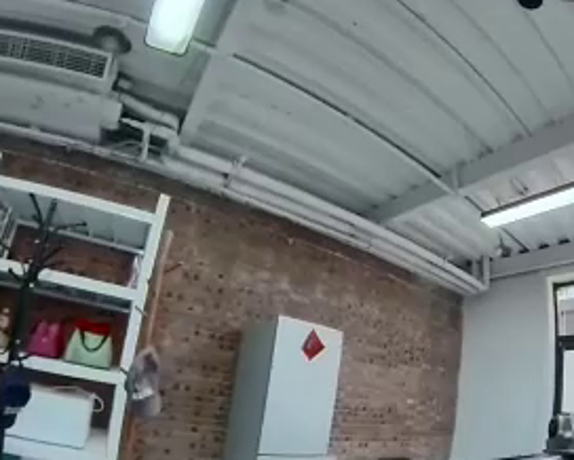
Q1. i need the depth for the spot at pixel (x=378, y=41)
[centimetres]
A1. 178.4 centimetres from the camera.

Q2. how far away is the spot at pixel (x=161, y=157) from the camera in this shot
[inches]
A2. It's 90.3 inches away.

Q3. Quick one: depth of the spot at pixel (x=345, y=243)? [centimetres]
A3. Close to 330.6 centimetres.

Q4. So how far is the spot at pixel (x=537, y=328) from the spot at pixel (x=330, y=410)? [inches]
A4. About 122.1 inches apart.

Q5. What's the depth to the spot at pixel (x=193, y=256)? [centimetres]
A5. The depth is 242.6 centimetres.

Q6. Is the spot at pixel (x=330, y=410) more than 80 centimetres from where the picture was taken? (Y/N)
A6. Y

